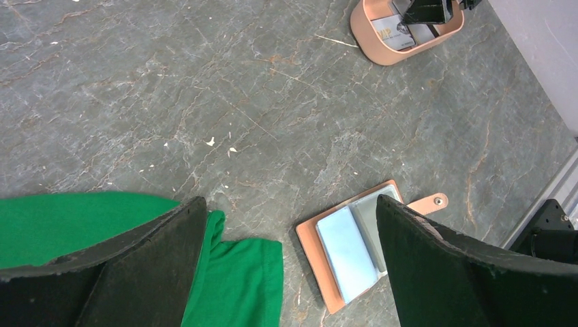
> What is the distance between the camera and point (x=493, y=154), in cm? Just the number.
48.2
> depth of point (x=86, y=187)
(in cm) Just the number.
27.6
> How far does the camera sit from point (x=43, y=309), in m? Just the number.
0.053
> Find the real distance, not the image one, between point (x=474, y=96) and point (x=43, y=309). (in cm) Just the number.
58.0
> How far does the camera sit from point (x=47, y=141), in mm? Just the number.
273
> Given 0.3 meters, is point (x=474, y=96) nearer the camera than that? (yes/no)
no
